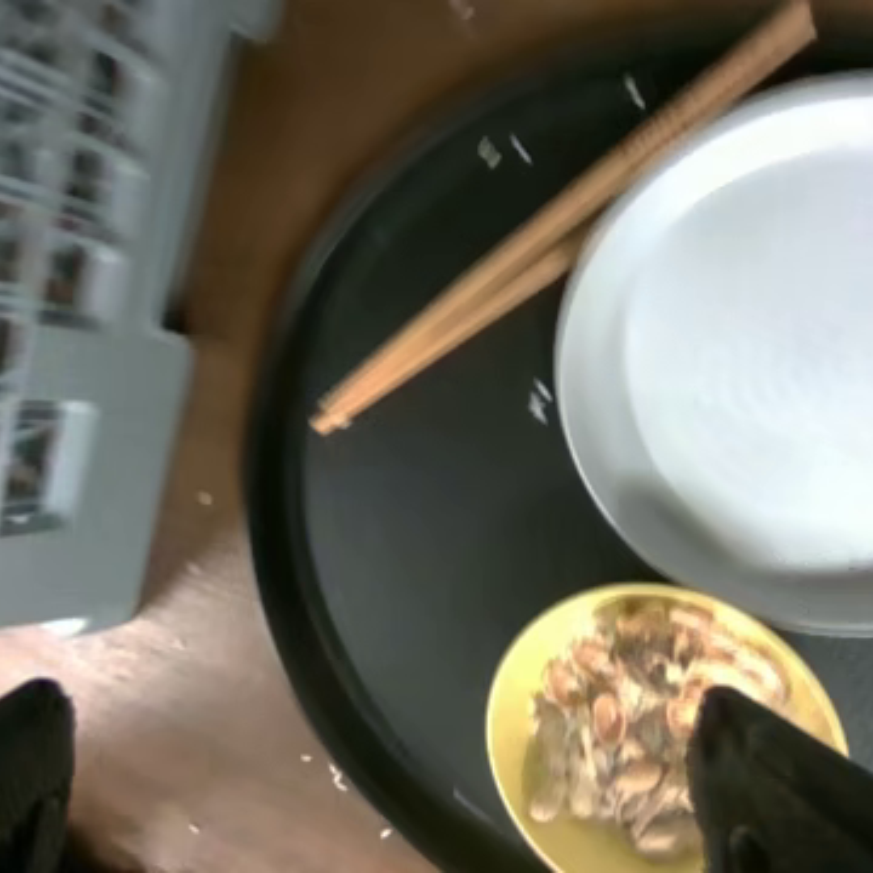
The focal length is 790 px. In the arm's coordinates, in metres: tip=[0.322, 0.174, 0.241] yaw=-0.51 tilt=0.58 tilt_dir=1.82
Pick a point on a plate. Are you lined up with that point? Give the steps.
Plate: pixel (859, 350)
Going straight down, the gripper lands at: (625, 518)
Offset right in the picture ≈ 0.079 m
Offset up in the picture ≈ 0.064 m
Picture right, in the arm's axes = (cos(yaw), sin(yaw)) = (cos(-0.51), sin(-0.51)) = (0.873, -0.488)
Picture up, in the arm's axes = (-sin(yaw), cos(yaw)) = (0.488, 0.873)
Move = offset right × picture right + offset up × picture up = 0.079 × (0.873, -0.488) + 0.064 × (0.488, 0.873) = (0.100, 0.017) m
New position = tip + move = (0.322, 0.174) + (0.100, 0.017) = (0.422, 0.191) m
Distance to move = √(0.100² + 0.017²) = 0.101 m
Lined up (within 0.02 m)? 0.101 ≥ 0.02, so no
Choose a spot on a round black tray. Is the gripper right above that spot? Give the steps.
Round black tray: pixel (428, 525)
Going straight down, the gripper lands at: (625, 518)
Offset right in the picture ≈ -0.089 m
Offset up in the picture ≈ -0.011 m
Picture right, in the arm's axes = (cos(yaw), sin(yaw)) = (cos(-0.51), sin(-0.51)) = (0.873, -0.488)
Picture up, in the arm's axes = (-sin(yaw), cos(yaw)) = (0.488, 0.873)
Move = offset right × picture right + offset up × picture up = -0.089 × (0.873, -0.488) + (-0.011) × (0.488, 0.873) = (-0.083, 0.034) m
New position = tip + move = (0.322, 0.174) + (-0.083, 0.034) = (0.239, 0.208) m
Distance to move = √((-0.083)² + 0.034²) = 0.090 m
Lined up (within 0.02 m)? 0.090 ≥ 0.02, so no
